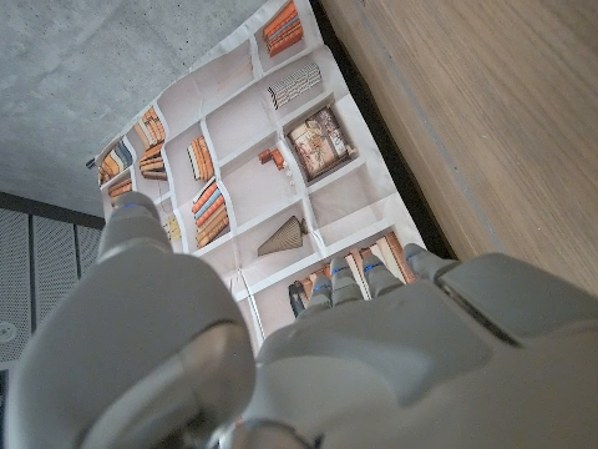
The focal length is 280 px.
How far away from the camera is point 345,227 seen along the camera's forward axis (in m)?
0.584

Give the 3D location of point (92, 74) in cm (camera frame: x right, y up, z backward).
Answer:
(-73.5, 49.0, -100.6)

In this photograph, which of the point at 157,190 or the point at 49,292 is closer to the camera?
the point at 157,190

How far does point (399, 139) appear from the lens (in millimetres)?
559

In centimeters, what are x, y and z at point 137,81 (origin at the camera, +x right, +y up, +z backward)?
(-62.1, 50.2, -108.5)

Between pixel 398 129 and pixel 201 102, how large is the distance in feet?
1.992

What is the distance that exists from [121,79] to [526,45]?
1.262m

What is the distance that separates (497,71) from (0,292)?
1669mm

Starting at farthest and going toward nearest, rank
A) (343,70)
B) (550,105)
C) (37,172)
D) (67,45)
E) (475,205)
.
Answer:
(37,172)
(67,45)
(343,70)
(475,205)
(550,105)

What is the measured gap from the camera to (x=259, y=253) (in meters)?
0.652

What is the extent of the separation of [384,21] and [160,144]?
0.758 metres

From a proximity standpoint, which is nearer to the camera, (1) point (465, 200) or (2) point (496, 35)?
(2) point (496, 35)

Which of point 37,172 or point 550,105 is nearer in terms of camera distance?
point 550,105

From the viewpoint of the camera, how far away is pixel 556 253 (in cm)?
21.3

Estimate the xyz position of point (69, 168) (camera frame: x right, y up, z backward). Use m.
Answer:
(-1.078, 0.236, -1.303)

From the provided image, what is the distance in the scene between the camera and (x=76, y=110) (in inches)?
42.87

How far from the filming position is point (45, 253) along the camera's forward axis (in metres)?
1.322

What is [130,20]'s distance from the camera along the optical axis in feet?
3.006

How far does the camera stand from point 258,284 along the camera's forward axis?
634 millimetres

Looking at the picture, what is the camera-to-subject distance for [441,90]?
0.287 m

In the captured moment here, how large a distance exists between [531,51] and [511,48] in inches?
0.65

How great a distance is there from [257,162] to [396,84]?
0.387 metres

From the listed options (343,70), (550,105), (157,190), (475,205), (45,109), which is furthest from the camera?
(45,109)
